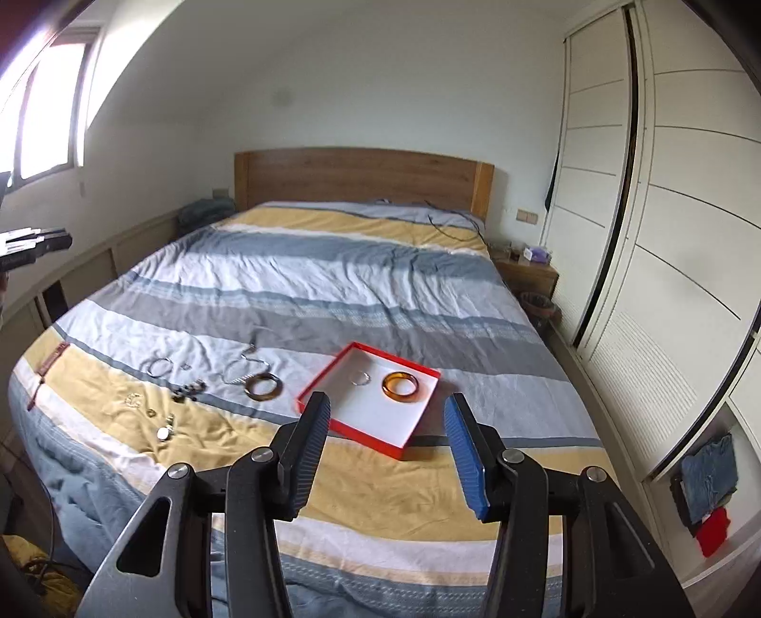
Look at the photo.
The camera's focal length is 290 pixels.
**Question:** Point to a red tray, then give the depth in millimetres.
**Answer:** 362,435, 446 millimetres

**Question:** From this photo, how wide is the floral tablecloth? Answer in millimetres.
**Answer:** no floral tablecloth in this image

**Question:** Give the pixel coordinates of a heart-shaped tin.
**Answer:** heart-shaped tin not found

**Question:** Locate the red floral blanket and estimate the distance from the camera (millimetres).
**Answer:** not in the image

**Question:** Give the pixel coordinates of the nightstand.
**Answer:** 525,273

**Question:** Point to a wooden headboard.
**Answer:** 362,178

